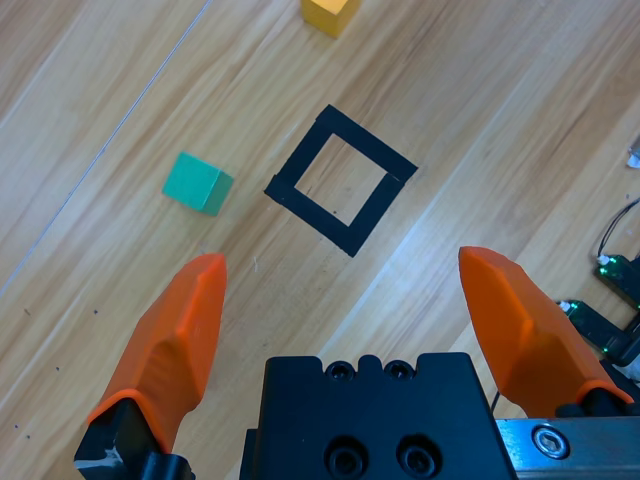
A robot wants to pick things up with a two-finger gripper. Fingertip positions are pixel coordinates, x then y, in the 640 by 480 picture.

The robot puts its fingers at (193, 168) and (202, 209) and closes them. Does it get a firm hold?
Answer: No

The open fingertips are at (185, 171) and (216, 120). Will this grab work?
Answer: No

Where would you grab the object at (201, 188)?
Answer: [[183, 226], [222, 146]]

